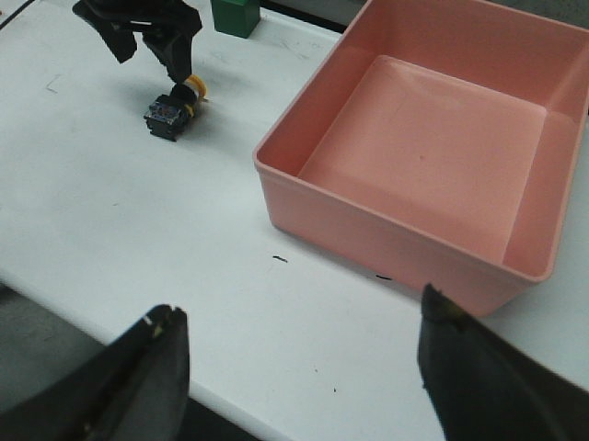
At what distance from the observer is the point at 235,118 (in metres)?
0.54

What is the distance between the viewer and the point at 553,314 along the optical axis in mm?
403

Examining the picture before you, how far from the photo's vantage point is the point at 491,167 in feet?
1.61

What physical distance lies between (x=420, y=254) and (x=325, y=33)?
1.287ft

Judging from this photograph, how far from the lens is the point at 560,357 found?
382mm

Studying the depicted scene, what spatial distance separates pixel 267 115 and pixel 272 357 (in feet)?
0.94

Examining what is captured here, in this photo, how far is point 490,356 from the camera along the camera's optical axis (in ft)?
0.27

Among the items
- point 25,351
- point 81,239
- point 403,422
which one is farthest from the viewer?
point 25,351

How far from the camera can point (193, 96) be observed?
0.52 m

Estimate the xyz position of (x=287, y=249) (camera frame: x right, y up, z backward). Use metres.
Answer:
(-0.004, -0.038, -0.436)

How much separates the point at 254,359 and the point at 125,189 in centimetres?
22.5

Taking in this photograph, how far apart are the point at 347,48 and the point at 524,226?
24.6 centimetres

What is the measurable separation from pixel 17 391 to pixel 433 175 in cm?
109.3

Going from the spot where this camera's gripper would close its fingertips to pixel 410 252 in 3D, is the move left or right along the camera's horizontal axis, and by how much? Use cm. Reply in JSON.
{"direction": "right", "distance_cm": 9.1}

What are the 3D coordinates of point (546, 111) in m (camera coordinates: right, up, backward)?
(0.299, 0.116, -0.538)

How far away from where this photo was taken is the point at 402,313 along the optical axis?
0.40m

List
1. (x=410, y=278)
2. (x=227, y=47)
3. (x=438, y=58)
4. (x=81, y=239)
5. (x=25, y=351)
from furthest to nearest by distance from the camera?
(x=25, y=351)
(x=227, y=47)
(x=438, y=58)
(x=81, y=239)
(x=410, y=278)

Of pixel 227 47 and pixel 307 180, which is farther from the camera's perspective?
pixel 227 47

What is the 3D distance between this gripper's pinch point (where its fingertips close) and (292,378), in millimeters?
274

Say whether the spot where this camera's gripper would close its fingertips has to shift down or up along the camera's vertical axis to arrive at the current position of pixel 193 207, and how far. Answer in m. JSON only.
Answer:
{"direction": "up", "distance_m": 0.035}

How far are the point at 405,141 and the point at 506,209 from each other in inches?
5.05

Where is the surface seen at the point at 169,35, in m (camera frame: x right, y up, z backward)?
(-0.113, 0.162, -0.424)

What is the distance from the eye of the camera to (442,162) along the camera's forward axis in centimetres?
49.5

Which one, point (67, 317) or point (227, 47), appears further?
point (227, 47)

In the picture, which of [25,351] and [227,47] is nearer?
[227,47]

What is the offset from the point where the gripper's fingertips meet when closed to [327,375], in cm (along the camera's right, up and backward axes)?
(2.6, -10.3, -25.5)

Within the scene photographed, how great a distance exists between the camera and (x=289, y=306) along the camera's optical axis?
403 millimetres
